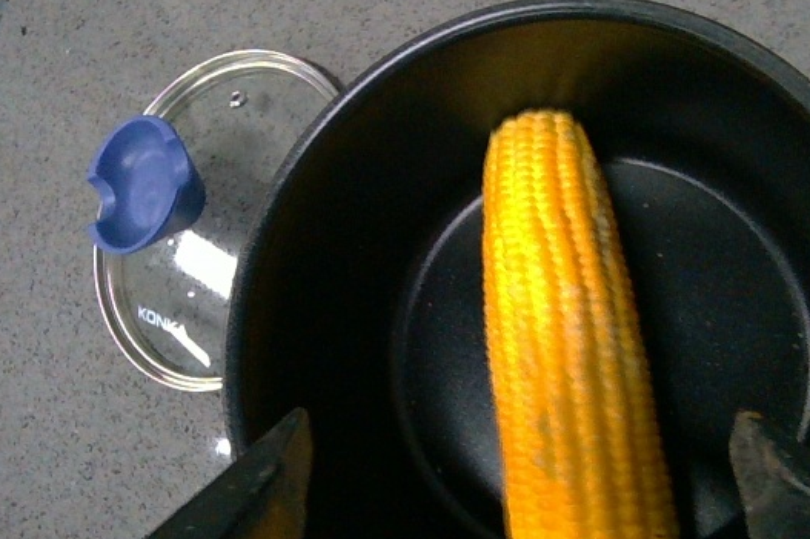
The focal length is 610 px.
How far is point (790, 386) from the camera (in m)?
0.19
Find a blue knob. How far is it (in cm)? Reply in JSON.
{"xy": [145, 178], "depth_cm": 26.3}
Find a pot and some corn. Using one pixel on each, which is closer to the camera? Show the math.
Pot: at (770, 244), depth ≈ 19.4 cm
Corn: at (592, 533), depth ≈ 16.6 cm
Depths: 16.6 < 19.4
Answer: corn
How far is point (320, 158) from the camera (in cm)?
18.4
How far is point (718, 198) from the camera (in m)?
0.20
